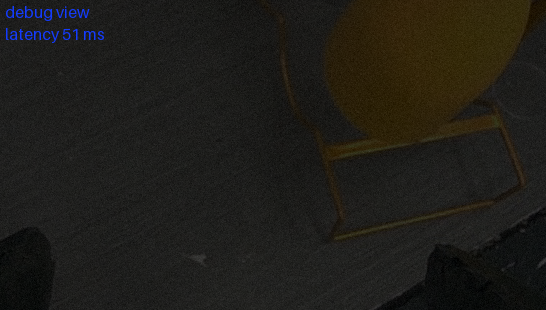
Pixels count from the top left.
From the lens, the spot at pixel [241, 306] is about 46.5 cm away.
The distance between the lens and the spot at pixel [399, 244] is 49.6 cm.
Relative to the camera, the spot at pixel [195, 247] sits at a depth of 47.4 cm.
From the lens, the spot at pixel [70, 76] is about 50.3 cm away.
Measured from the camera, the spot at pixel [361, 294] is 48.0 cm away.
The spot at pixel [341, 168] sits 51.0 cm from the camera.
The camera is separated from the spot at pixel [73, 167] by 48.0 cm.
